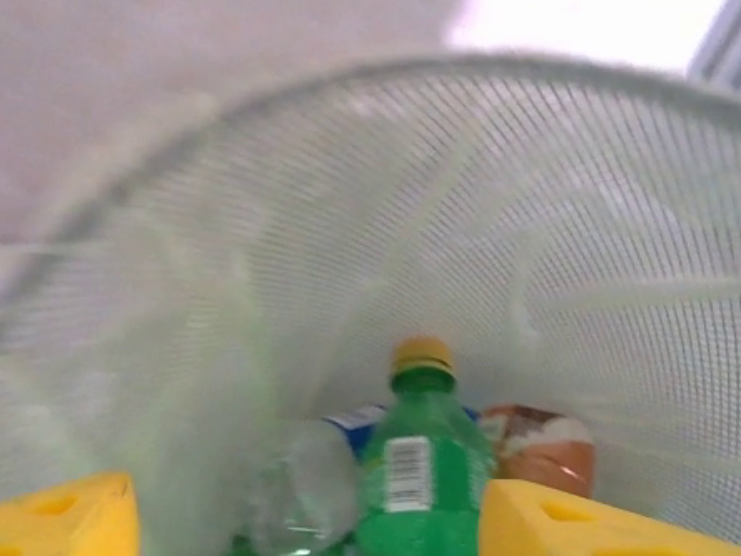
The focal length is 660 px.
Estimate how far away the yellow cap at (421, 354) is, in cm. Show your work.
Real size ≈ 2.7 cm
Edge pixels: (392, 356), (450, 354)
Size in pixels = sqrt((450 - 392)^2 + (356 - 354)^2) = 58 px
Distance = focal length * real size / size in pixels = 660 * 2.7 / 58 = 30.7 cm
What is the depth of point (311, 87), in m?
0.181
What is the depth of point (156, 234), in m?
0.169
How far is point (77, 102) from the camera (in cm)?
41.3
